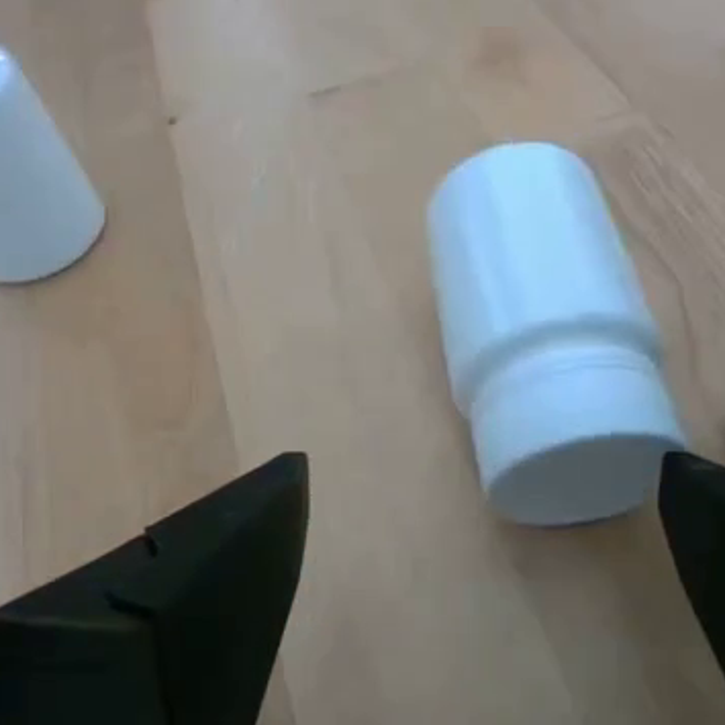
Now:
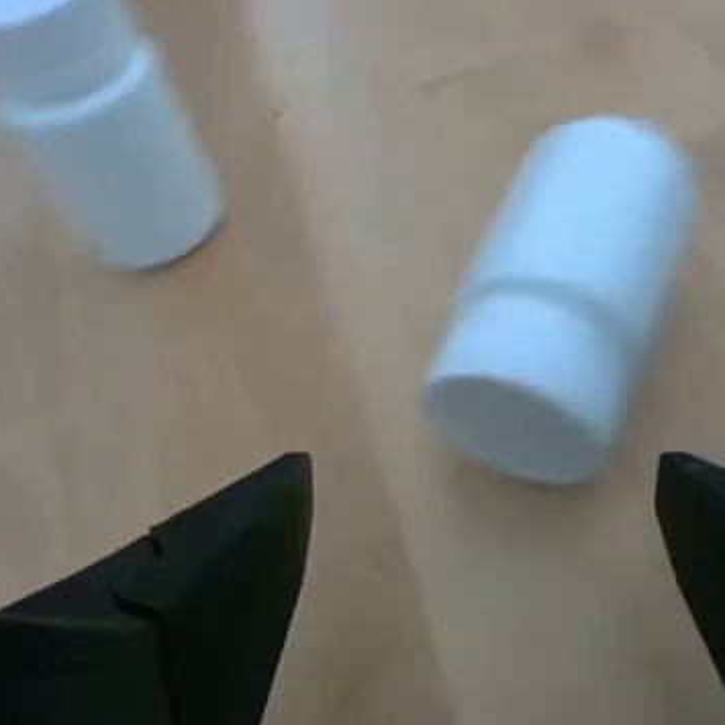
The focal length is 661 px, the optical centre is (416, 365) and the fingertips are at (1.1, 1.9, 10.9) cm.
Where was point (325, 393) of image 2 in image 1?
[198, 413]
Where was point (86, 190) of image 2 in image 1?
out of view
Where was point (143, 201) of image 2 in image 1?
[12, 214]
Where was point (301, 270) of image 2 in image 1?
[183, 284]
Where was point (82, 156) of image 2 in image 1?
out of view
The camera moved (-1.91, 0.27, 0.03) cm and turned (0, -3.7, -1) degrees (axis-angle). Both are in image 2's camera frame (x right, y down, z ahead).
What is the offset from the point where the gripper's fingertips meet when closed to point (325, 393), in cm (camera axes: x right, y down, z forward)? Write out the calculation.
Same point in image 1: (198, 413)
Lens distortion: small
Corrected for the turn = (198, 413) rotated by (0, 3.7, 1) degrees = (244, 409)
Parallax in x = 244 - 325 = -81 px
Pixels from centre = 244 - 416 = -172 px
Depth = (focal length * move right - pixels from centre * move ahead) / parallax = (661 * (-1.91) - (-172) * 0.03) / (-81) = (-1262.51 - (-5.16)) / (-81) = -1257.35 / (-81) = 15.5 cm
Right of the camera = (x - centre x) * depth / focal length = (325 - 416) * 15.5 / 661 = -2.1 cm
Down from the camera = (y - centre y) * depth / focal length = (393 - 365) * 15.5 / 661 = 0.7 cm
Offset = (right, down, depth) - fingertips = (-2.1, 0.7, 15.5) - (1.1, 1.9, 10.9) = (-3.2, -1.2, 4.6) cm
Would the fingertips close on that exact spot? no
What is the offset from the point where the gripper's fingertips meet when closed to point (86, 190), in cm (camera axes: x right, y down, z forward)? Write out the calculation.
Same point in image 1: out of view, so can't triangulate
Depth by eye ~ 16.5 cm
Right of the camera = (x - centre x) * depth / focal length = (86 - 416) * 16.5 / 661 = -8.2 cm
Down from the camera = (y - centre y) * depth / focal length = (190 - 365) * 16.5 / 661 = -4.4 cm
Offset = (right, down, depth) - fingertips = (-8.2, -4.4, 16.5) - (1.1, 1.9, 10.9) = (-9.3, -6.3, 5.6) cm
Would the fingertips close on that exact spot? no
